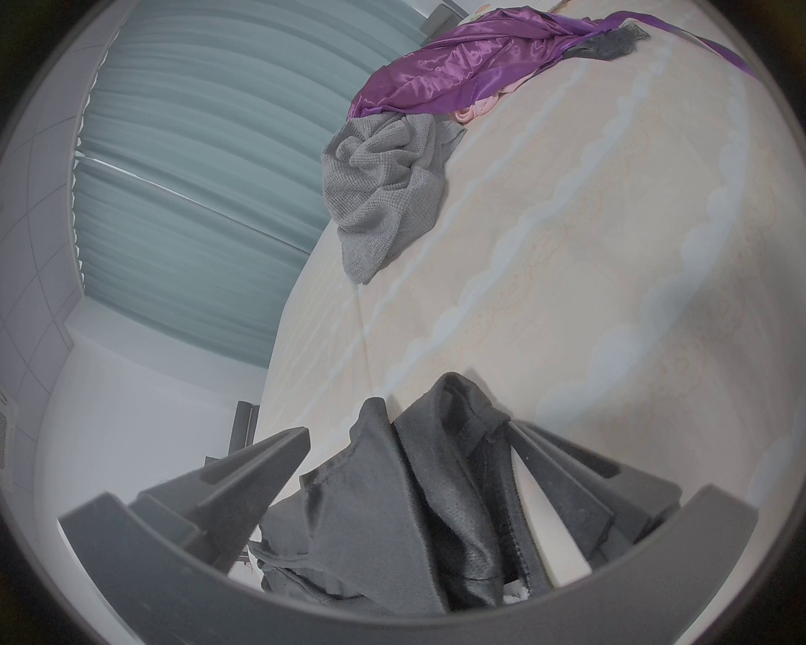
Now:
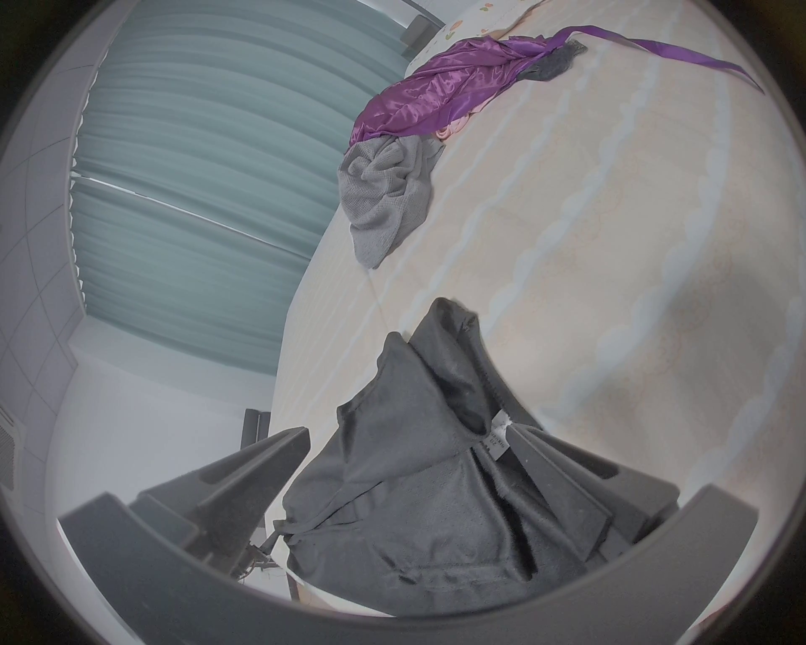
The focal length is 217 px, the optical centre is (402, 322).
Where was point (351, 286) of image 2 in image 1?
[338, 300]
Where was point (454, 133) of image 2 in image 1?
[478, 115]
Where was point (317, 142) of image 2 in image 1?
[324, 131]
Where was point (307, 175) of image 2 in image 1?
[312, 165]
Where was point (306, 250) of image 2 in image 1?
[307, 245]
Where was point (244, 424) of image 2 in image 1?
[236, 417]
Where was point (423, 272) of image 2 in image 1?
[425, 309]
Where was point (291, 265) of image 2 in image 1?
[290, 259]
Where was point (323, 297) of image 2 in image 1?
[312, 304]
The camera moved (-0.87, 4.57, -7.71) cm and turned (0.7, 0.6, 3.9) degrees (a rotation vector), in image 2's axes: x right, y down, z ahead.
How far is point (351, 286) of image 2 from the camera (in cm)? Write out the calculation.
Same point in image 1: (338, 300)
Lens distortion: small
With the camera's turn undone = (338, 300) rotated by (-0.7, -0.6, -3.9) degrees = (334, 307)
Disparity in y = 307 − 286 = 21 px
Pixels from centre = 307 − 322 = -15 px
Depth = (focal length × move down − pixels from centre × move ahead) ÷ disparity = (217 × 4.57 − (-15) × (-7.71)) ÷ 21 = (991.69 − 115.65) ÷ 21 = 876.04 ÷ 21 = 41.7 cm
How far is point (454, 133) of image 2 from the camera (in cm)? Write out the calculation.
Same point in image 1: (478, 115)
Lens distortion: too large to triangulate
Depth by eye ≈ 28.1 cm
